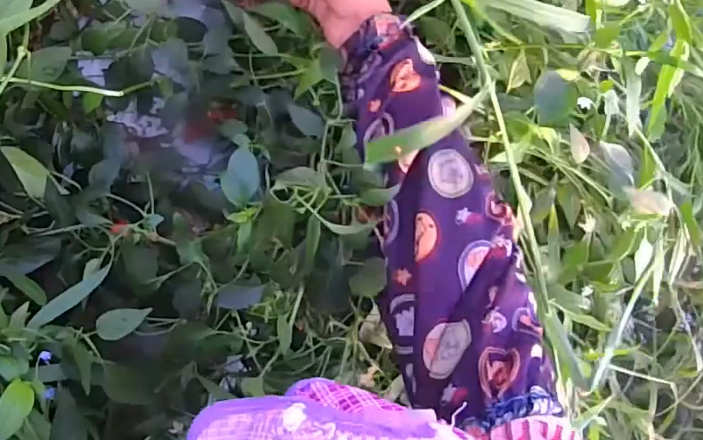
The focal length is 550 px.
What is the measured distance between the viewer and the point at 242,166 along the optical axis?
14.92 inches

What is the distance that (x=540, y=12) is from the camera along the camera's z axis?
360 mm

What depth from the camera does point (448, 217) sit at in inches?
14.06

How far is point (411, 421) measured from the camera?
131 mm

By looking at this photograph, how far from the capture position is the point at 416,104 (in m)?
0.397

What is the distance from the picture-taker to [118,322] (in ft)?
1.044

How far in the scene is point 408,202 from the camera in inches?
14.42

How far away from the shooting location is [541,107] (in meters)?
0.400
